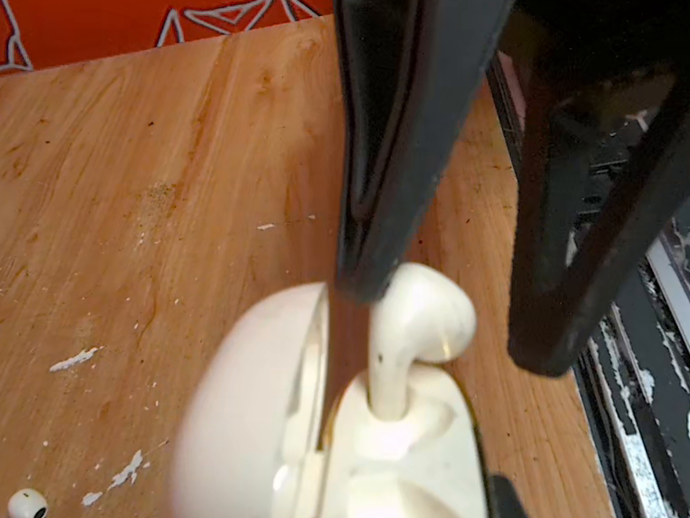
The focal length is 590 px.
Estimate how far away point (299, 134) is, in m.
0.49
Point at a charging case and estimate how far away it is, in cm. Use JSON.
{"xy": [369, 486], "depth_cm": 7.3}
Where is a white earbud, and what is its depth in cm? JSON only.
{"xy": [28, 505], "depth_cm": 29.8}
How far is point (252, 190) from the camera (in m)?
0.45
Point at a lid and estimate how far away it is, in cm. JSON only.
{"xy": [245, 464], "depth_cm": 6.7}
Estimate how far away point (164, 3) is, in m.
0.72
